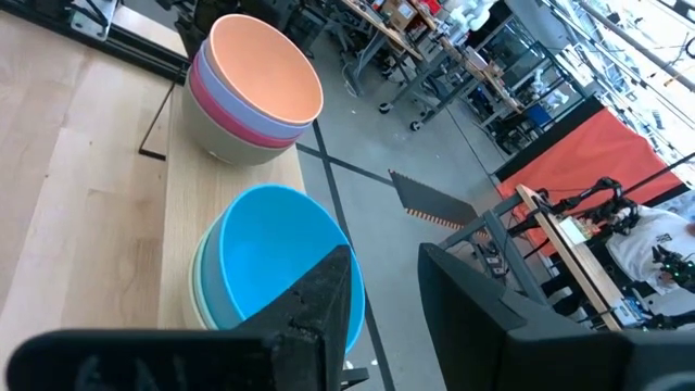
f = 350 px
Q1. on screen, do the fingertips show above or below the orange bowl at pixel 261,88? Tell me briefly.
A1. In the image, the fingertips are below the orange bowl at pixel 261,88.

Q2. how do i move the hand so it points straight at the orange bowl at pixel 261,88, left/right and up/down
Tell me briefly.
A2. Roughly 119 mm left and 30 mm up.

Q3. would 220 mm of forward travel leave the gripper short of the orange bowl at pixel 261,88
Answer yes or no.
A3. yes

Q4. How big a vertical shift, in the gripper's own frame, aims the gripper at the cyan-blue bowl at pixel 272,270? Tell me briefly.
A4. Looks like 128 mm down.

